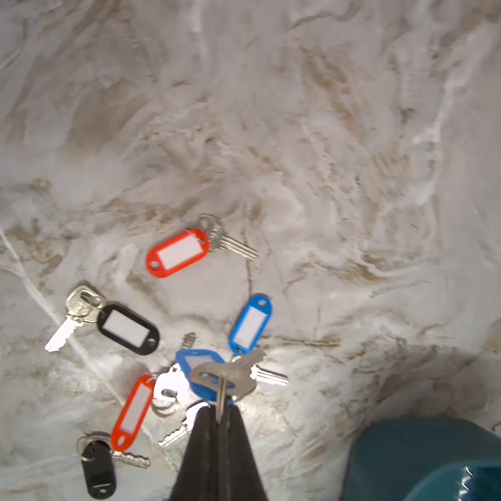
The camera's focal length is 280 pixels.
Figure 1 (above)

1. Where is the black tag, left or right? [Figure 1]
left
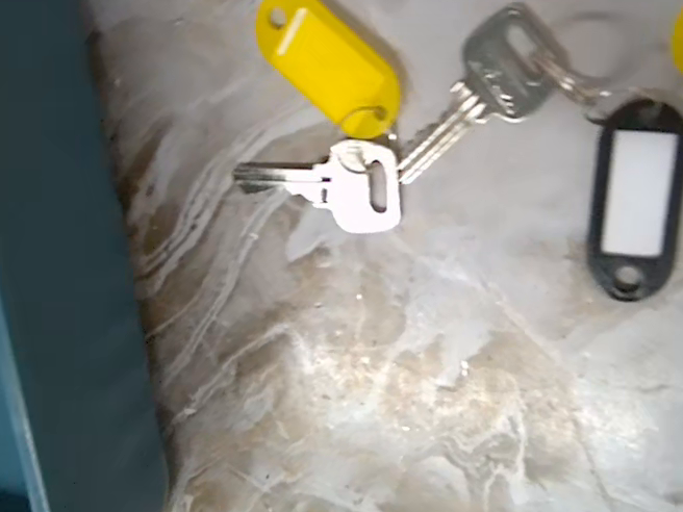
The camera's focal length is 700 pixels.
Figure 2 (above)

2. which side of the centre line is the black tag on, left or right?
right
